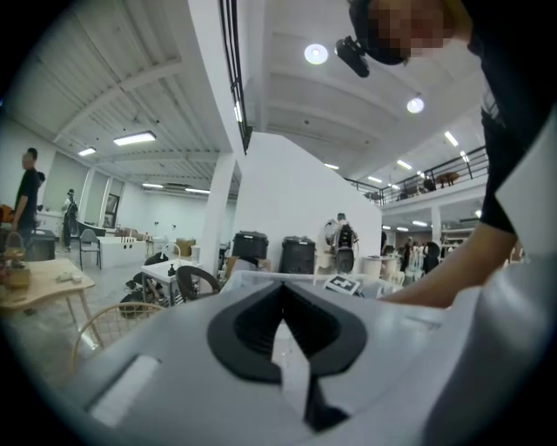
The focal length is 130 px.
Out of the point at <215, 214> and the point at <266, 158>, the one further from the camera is the point at <266, 158>.
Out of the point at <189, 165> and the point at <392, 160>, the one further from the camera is the point at <392, 160>.
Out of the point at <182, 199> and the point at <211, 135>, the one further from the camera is the point at <182, 199>.
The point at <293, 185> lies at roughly 3.01m from the camera.
